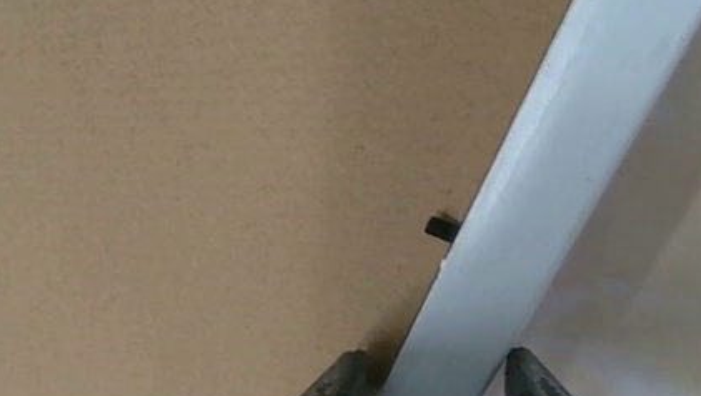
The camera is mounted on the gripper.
Point (208, 132) — depth, in millimeters? No need to be exact.
=> 166 mm.
So how far is point (205, 52) from point (298, 82), in millimeters? No need to be exact.
=> ~22 mm
So how far is point (95, 4) from point (242, 10), in millimeters? No need to be exact.
=> Roughly 36 mm.
I want to know how far point (95, 253) is from point (611, 287). Give it in millimeters. No need to be exact.
=> ~125 mm
Now determine: point (95, 253) or point (298, 82), which is farther from the camera?
=> Point (95, 253) is further.
How far away from the viewer does point (611, 287) sit, in millimeters? No need to be exact.
=> 140 mm.
What's the distance to point (205, 52) from the camera position, in millimeters? No need to be exact.
=> I'd say 162 mm.
